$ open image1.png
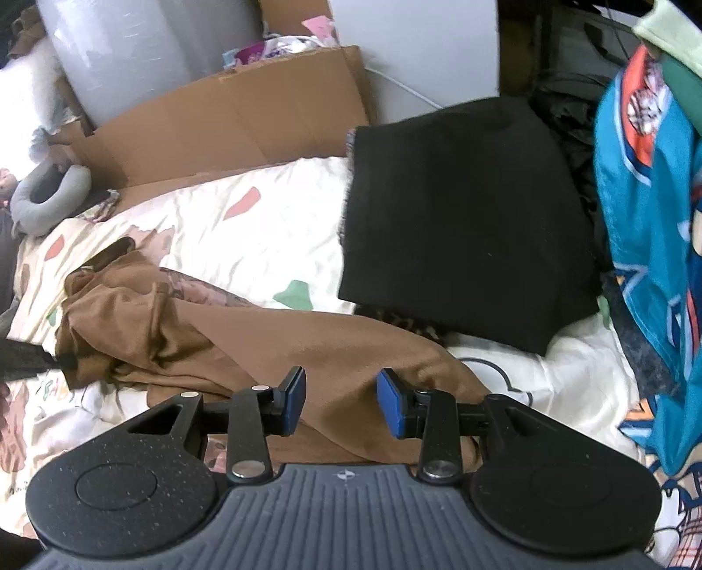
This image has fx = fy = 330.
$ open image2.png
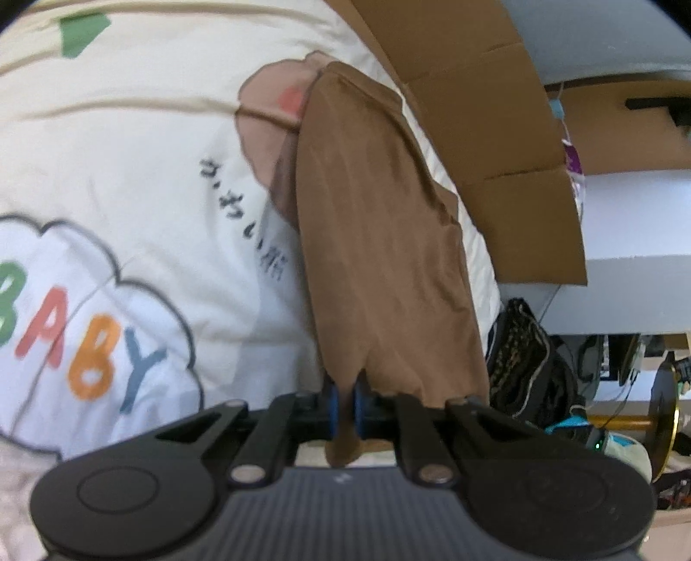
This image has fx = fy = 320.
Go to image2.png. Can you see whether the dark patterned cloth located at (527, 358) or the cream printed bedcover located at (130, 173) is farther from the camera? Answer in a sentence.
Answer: My answer is the dark patterned cloth.
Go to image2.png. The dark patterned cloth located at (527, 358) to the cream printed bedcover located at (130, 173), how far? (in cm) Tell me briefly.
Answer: Best guess: 58.8 cm.
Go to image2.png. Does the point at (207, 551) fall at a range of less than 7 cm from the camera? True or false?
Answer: true
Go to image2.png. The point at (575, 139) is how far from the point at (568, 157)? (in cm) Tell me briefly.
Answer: Just about 26.0 cm.
